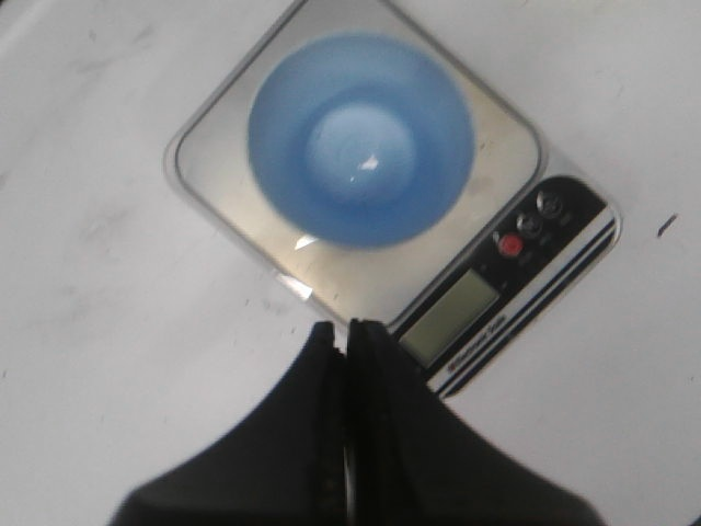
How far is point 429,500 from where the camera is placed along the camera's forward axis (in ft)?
0.19

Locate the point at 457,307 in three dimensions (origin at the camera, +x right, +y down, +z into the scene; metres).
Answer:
(0.055, 0.036, 0.280)

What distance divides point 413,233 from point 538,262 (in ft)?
0.23

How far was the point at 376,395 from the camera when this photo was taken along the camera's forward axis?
9.0 cm

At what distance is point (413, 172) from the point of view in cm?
25.8

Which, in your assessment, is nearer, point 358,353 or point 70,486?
point 358,353

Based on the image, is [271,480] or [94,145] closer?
[271,480]

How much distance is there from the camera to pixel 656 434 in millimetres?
297

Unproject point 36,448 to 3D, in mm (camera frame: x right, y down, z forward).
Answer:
(-181, 121, 311)

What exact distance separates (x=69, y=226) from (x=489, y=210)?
23.0 cm

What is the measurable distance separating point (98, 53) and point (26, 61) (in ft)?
0.14

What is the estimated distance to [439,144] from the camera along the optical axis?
0.26 m

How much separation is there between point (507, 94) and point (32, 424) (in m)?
0.33

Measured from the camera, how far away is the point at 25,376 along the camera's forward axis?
12.18 inches

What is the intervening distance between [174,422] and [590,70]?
0.987 feet

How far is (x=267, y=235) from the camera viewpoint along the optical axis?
10.36 inches

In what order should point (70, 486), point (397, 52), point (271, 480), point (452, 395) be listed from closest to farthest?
point (271, 480)
point (397, 52)
point (452, 395)
point (70, 486)

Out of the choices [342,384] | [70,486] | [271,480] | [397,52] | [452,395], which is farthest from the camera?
[70,486]

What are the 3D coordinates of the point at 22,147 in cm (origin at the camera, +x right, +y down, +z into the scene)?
(-18.5, -5.1, 30.4)

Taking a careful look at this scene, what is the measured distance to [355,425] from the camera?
0.325 feet

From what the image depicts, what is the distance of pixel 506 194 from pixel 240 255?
14.7cm

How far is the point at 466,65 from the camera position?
0.29 metres

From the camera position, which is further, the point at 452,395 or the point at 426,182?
the point at 452,395
